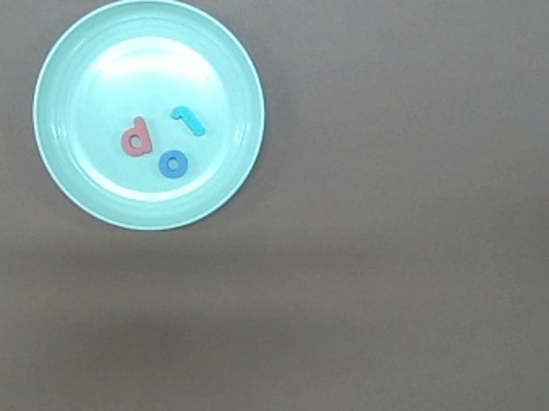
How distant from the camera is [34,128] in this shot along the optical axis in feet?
1.669

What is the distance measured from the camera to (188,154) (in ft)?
1.806

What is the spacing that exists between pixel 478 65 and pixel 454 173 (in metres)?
0.098

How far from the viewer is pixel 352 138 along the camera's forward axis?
576mm

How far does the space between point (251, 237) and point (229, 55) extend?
163 mm

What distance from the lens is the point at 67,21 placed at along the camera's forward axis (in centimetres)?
52.5

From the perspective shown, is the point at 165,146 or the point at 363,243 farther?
the point at 363,243

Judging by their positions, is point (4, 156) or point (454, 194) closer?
point (4, 156)

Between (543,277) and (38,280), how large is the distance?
0.466 m

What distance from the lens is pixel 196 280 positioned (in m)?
0.575

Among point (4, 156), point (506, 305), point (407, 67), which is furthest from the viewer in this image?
point (506, 305)

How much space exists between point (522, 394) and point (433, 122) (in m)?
0.274

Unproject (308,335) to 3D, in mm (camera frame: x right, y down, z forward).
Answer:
(30, 121, 596)

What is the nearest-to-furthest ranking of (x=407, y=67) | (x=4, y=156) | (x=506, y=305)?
(x=4, y=156)
(x=407, y=67)
(x=506, y=305)

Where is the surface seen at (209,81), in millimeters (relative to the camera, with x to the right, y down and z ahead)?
(-57, -108, 544)

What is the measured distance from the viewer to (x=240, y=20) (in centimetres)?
54.7

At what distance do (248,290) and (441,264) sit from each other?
179 mm

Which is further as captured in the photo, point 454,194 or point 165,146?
point 454,194

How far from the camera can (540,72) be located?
1.935 feet

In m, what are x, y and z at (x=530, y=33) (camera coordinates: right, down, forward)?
(0.223, -0.152, 0.583)

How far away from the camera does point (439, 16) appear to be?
1.870ft

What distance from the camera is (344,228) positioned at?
1.925 ft

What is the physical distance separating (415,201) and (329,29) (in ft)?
0.567
